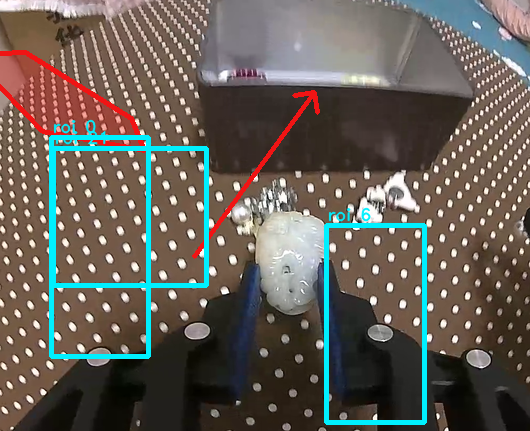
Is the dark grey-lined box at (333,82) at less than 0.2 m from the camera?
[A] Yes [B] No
[A]
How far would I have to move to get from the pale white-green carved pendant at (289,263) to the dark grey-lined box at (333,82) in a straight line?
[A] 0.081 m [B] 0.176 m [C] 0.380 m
[A]
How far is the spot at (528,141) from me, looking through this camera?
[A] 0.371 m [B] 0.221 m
[B]
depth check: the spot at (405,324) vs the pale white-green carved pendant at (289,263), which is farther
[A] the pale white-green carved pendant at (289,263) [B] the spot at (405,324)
[B]
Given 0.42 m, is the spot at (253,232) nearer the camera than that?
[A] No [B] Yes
[B]
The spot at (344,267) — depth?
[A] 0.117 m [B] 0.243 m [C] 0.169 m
[C]
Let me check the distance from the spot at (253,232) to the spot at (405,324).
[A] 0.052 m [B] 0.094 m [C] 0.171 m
[B]
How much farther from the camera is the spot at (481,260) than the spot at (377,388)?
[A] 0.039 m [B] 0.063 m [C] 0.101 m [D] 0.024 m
[C]
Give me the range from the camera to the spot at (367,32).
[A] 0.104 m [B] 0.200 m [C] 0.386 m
[B]
